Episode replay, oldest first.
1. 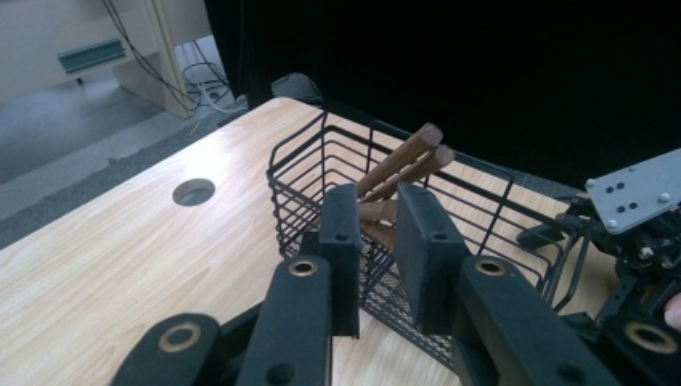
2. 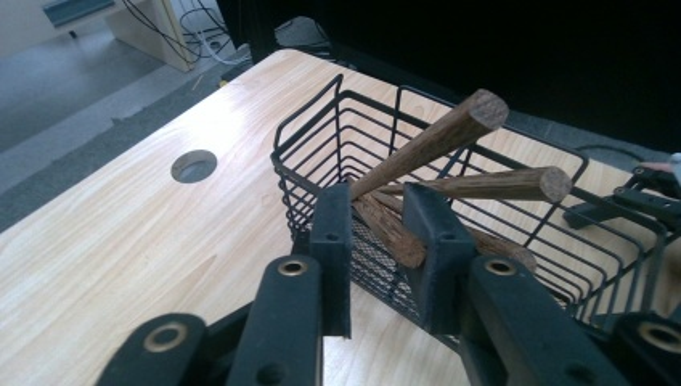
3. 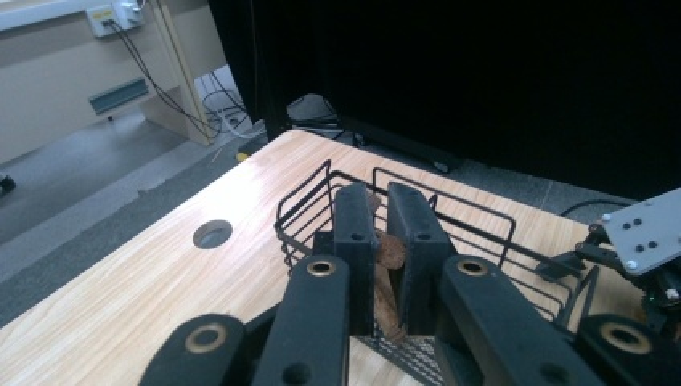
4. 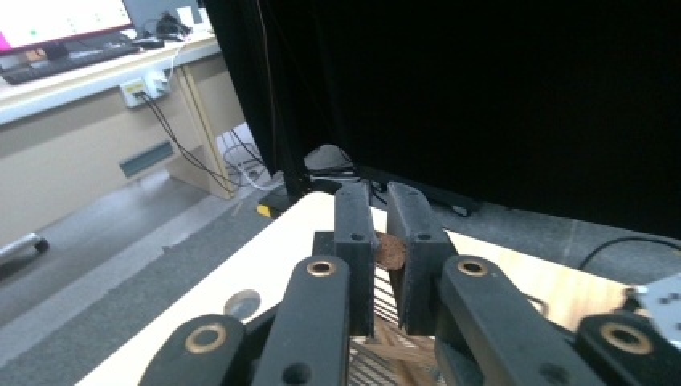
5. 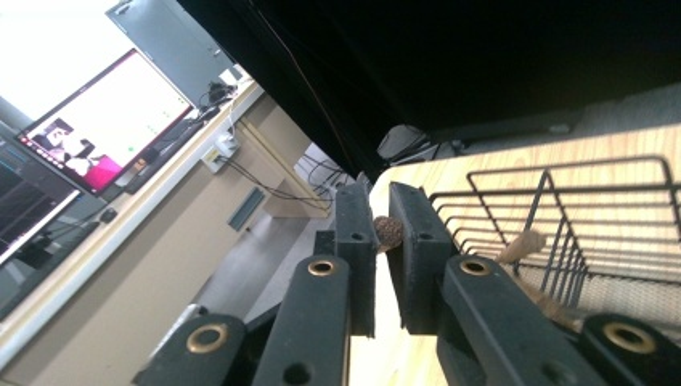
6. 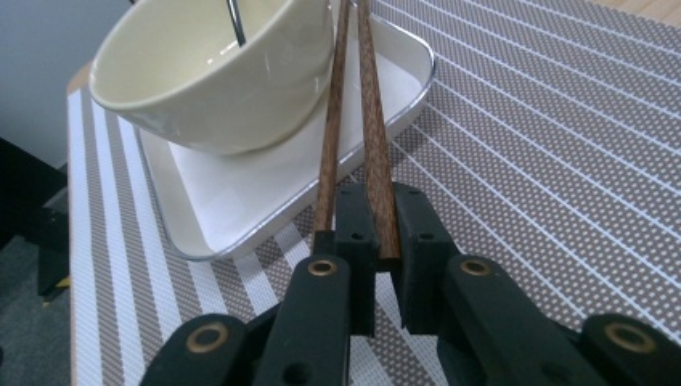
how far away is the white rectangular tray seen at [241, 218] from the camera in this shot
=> 0.6 ft
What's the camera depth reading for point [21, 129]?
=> 3.9 ft
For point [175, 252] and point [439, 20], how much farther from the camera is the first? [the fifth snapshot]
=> 0.6 ft
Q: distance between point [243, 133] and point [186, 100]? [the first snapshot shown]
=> 4.2 ft
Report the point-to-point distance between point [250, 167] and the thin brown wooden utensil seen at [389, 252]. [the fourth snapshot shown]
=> 6.5 ft
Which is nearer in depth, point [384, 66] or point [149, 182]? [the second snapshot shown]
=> point [149, 182]
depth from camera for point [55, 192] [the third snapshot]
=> 4.9 ft
